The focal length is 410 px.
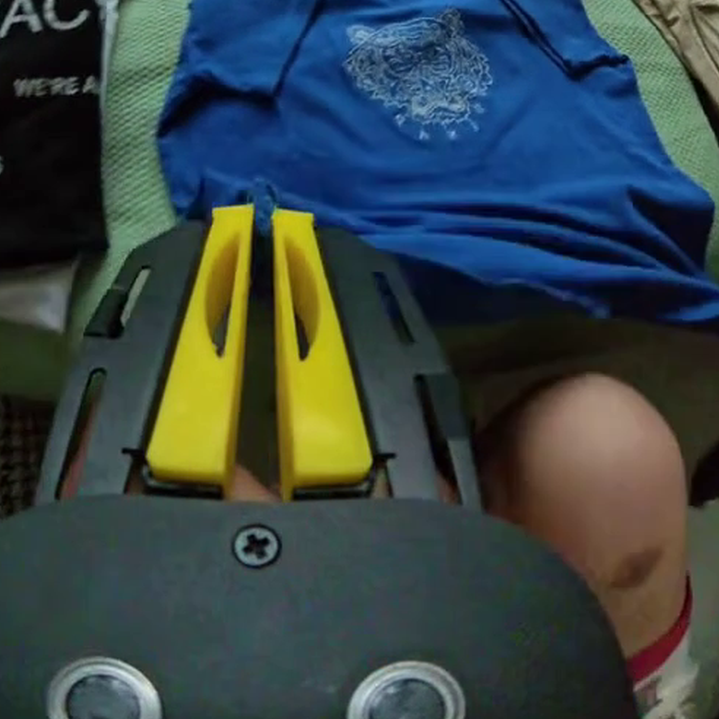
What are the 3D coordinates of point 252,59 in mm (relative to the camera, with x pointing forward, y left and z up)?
(279, 84, 255)

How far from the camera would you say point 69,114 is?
215 mm

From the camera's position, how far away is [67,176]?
0.23m

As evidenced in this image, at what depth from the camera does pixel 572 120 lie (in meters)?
0.34

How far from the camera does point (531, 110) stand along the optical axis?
1.084 ft

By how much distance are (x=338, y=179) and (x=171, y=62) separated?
0.639 feet

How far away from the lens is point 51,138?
0.21m

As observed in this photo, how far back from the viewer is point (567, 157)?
0.33m

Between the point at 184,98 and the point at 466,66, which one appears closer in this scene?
the point at 184,98

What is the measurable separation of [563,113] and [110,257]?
1.449ft

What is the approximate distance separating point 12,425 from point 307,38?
0.68 m

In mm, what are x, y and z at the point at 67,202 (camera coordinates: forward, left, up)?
(236, 215, 107)

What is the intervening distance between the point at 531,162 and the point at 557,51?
0.15 metres

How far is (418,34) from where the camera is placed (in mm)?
307

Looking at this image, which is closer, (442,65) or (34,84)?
(34,84)

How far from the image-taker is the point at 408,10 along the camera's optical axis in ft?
1.00

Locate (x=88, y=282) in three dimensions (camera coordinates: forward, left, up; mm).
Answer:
(278, 215, 52)

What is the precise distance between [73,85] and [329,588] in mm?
347

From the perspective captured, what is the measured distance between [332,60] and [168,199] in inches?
7.61

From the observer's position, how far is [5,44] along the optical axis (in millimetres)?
164

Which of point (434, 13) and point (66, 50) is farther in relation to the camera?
point (434, 13)
